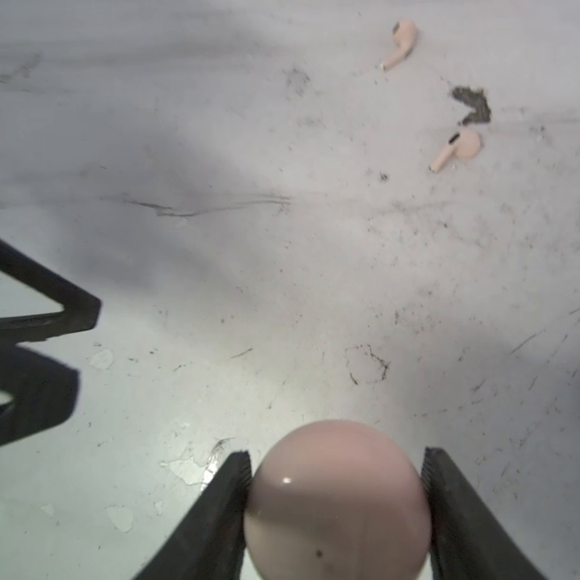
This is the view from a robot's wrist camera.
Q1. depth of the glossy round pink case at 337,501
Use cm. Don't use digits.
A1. Eight centimetres

